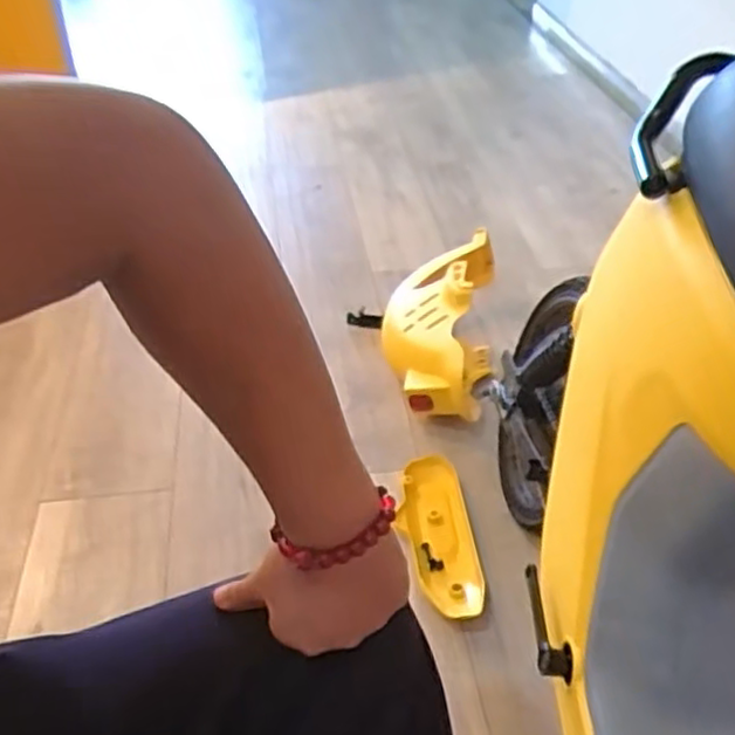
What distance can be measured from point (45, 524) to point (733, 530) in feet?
3.157

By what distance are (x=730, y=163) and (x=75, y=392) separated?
1.191 meters

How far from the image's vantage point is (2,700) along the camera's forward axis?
0.488 metres

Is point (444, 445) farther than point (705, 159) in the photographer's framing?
Yes

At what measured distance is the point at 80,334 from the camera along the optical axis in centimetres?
143.2

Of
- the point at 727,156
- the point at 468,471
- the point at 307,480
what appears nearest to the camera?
the point at 307,480

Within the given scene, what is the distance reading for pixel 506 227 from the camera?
1893 millimetres

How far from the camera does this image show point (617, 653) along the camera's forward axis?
66.7cm

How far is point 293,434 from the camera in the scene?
1.381 ft

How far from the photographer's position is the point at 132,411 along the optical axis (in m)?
1.466

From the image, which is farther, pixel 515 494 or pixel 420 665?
pixel 515 494

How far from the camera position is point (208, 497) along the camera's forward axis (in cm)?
125.0

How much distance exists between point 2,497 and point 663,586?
0.976 meters

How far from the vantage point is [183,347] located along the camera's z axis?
38.2 cm

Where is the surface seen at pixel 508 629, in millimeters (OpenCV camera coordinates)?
(190, 351, 1049)

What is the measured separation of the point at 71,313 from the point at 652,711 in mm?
1136

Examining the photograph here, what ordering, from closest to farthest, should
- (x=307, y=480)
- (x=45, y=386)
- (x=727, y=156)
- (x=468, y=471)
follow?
(x=307, y=480)
(x=727, y=156)
(x=468, y=471)
(x=45, y=386)

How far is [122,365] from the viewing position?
1.440m

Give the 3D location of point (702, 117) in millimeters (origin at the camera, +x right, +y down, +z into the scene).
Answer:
(293, -218, 673)

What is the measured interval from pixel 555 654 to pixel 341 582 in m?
0.343

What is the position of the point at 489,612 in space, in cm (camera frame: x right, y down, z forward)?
(16.8, 33.7, 107.5)

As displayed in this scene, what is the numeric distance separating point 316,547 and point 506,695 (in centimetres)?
65.9

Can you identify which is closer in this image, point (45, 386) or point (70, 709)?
point (70, 709)
